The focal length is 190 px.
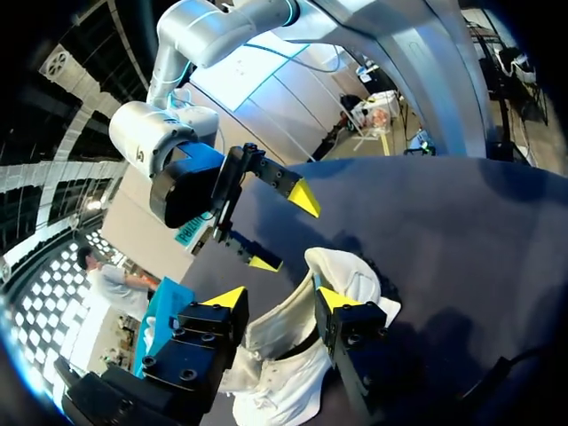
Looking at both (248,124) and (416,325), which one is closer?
(416,325)

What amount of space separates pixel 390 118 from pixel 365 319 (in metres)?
2.27

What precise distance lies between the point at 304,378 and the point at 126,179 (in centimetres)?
261.3

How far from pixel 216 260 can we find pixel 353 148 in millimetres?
1896

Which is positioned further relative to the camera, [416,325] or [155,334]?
[155,334]

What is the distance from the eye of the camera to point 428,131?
0.49 meters

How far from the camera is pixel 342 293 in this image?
136mm

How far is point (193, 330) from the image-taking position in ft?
0.23

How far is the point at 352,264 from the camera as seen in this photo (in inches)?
6.06

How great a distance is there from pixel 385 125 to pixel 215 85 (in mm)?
1811

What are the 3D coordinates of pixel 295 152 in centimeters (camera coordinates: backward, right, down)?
(-226.4, 16.7, -82.1)

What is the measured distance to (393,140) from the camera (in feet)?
4.91

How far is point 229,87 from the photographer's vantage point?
4.779 feet

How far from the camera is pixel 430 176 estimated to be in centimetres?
22.4

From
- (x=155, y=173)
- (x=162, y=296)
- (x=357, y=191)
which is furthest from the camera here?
(x=162, y=296)

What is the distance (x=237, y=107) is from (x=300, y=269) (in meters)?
1.80

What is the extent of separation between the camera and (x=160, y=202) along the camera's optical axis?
0.14 metres

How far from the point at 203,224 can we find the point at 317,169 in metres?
1.42

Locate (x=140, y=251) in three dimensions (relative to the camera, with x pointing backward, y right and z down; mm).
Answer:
(-2023, -1964, 473)

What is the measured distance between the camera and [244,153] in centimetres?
17.5

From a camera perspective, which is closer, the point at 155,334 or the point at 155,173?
the point at 155,173

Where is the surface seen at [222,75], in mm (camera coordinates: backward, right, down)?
(-1369, -585, -1372)

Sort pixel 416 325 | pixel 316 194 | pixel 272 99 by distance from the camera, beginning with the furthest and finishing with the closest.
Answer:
1. pixel 272 99
2. pixel 316 194
3. pixel 416 325
